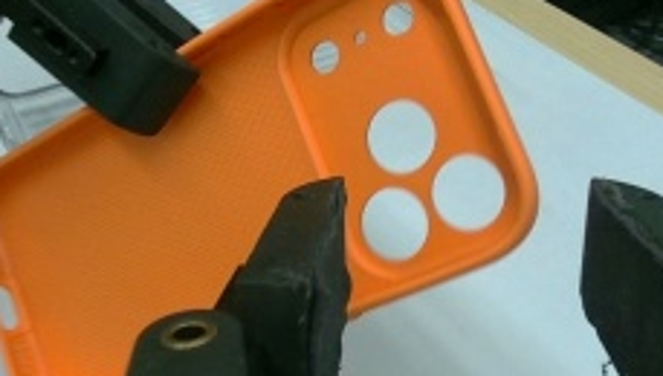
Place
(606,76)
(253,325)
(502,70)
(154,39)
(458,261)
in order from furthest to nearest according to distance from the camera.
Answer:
(606,76)
(502,70)
(154,39)
(458,261)
(253,325)

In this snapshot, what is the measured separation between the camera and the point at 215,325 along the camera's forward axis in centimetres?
6.8

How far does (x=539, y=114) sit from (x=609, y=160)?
0.06 metres

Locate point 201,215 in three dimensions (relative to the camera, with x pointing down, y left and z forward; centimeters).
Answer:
(0.7, 3.3, 16.7)

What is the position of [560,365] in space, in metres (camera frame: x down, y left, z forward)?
(0.077, -0.099, 0.261)

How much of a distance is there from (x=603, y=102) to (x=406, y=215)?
0.601 ft

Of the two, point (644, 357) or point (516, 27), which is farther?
point (516, 27)

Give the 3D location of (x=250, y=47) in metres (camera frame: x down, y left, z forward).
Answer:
(-0.034, 0.019, 0.157)

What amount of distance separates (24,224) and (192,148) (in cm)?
6.0

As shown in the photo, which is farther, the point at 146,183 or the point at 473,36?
the point at 146,183

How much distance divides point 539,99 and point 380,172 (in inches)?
11.60

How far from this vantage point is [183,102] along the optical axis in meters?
0.17

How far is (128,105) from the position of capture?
155 mm

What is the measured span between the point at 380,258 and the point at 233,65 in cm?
6.0

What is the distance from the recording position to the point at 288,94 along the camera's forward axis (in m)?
0.15

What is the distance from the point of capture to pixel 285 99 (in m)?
0.15

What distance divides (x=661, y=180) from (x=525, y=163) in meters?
0.28

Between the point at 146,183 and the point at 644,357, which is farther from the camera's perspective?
the point at 146,183

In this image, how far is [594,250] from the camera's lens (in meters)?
0.09

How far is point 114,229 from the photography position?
17.8cm

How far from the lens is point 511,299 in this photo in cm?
28.7

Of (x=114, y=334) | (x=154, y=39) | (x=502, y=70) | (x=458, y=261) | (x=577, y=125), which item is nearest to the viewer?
(x=458, y=261)

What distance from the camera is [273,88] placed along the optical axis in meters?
0.16
